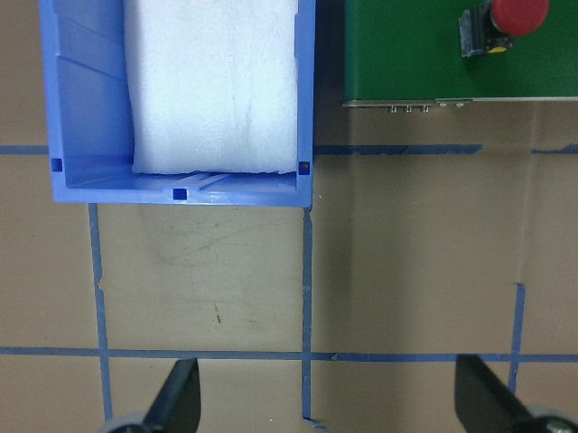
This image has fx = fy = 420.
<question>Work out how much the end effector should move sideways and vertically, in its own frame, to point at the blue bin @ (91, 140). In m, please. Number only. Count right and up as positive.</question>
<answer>[-0.186, 0.101]</answer>
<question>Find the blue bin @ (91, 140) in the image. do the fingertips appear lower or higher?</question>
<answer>lower</answer>
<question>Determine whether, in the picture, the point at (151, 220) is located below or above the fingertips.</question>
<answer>above</answer>
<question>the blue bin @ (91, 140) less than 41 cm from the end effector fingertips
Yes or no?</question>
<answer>yes</answer>
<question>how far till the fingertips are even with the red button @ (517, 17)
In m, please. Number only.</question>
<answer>0.172</answer>
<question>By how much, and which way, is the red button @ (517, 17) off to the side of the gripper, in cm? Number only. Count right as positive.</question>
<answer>15.3</answer>
